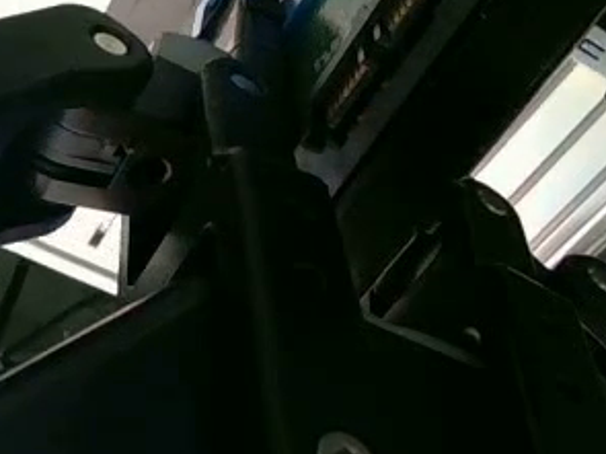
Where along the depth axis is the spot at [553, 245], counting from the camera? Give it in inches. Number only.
24.3
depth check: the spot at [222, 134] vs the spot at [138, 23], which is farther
spot at [138, 23]
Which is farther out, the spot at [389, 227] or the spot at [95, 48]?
spot at [389, 227]
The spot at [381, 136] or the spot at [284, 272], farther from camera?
spot at [381, 136]
